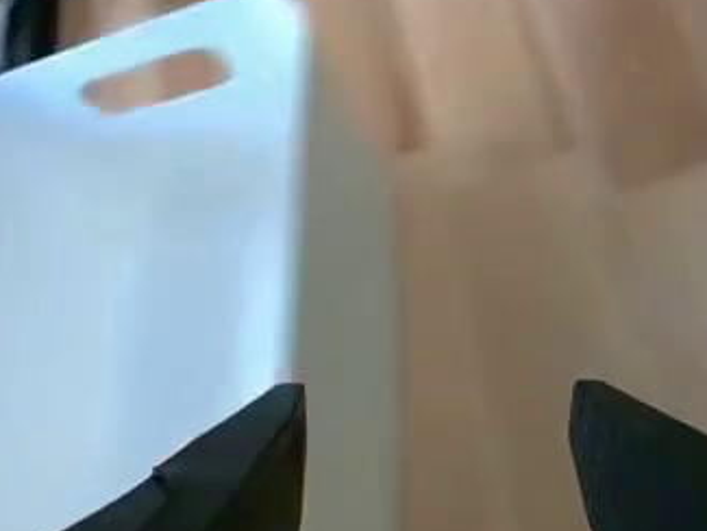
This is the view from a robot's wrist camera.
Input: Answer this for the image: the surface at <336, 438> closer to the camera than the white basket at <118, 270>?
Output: Yes
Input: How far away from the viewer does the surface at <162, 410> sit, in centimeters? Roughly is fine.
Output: Approximately 26 centimeters
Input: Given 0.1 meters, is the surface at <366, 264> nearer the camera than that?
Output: No
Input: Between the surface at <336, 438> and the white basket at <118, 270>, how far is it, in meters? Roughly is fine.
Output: Approximately 0.16 meters
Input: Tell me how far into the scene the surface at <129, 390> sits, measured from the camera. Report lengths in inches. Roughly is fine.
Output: Approximately 11 inches
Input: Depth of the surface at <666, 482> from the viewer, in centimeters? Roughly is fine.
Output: Approximately 8 centimeters
